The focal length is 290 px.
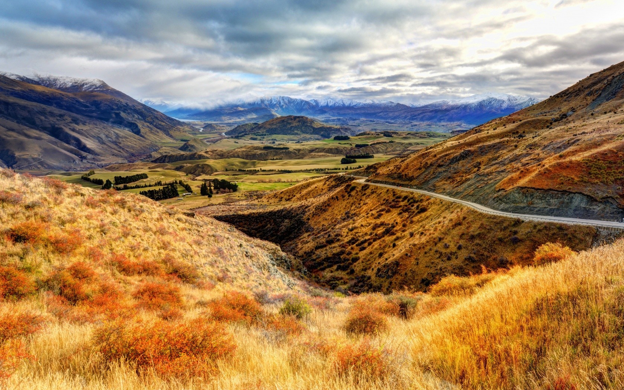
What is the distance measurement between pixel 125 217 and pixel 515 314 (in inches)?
966

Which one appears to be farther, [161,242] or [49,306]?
[161,242]

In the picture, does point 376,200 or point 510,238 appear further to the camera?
point 376,200

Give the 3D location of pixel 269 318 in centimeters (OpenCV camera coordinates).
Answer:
(-157, 462, 1082)

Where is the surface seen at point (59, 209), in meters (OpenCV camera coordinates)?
(-15.80, 0.93, 18.16)

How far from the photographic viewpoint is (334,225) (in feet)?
190

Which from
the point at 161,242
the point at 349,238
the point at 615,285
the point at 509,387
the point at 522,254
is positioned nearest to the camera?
the point at 509,387

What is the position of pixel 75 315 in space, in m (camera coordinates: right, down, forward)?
(-7.03, 3.58, 8.66)

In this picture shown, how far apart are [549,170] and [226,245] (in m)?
38.8

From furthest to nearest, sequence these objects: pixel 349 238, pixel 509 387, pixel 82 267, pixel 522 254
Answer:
1. pixel 349 238
2. pixel 522 254
3. pixel 82 267
4. pixel 509 387

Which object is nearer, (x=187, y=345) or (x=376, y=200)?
(x=187, y=345)

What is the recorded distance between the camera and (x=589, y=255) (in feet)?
29.4

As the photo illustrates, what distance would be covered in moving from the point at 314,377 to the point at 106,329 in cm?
463

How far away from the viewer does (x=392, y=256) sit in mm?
37254

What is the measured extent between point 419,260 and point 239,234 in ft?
83.7

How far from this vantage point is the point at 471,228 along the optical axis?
109 ft

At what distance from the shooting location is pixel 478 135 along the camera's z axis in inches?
2857

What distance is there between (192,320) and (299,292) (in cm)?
1721

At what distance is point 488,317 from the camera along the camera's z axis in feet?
22.0

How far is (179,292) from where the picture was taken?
45.4ft

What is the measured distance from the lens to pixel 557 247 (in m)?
18.3

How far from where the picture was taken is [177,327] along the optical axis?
680cm

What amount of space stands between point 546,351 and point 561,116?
8523cm
